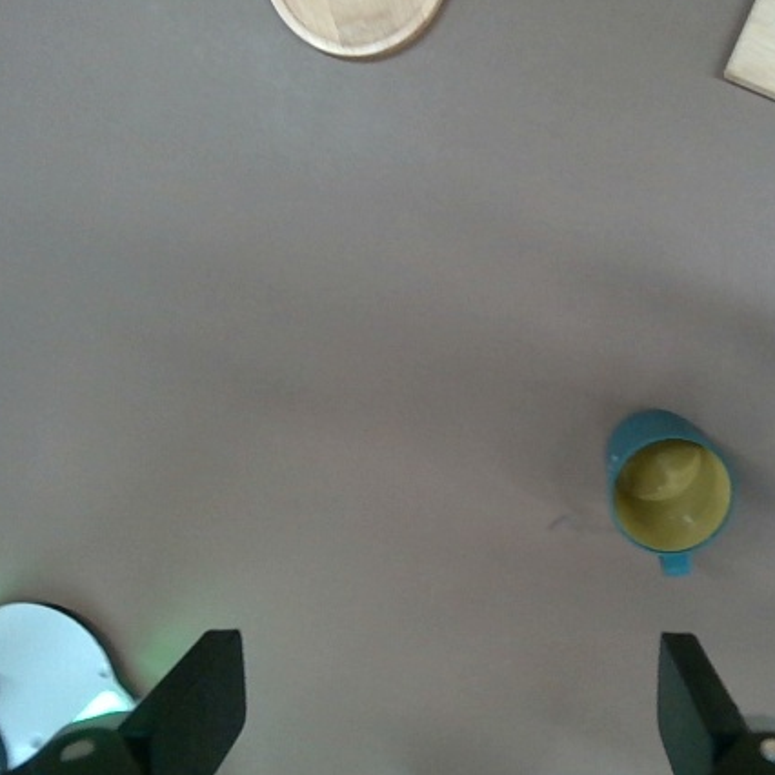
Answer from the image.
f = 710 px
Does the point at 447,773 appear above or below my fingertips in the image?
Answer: below
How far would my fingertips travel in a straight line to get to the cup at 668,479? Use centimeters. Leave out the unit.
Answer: 39.4
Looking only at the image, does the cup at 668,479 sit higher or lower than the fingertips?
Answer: higher
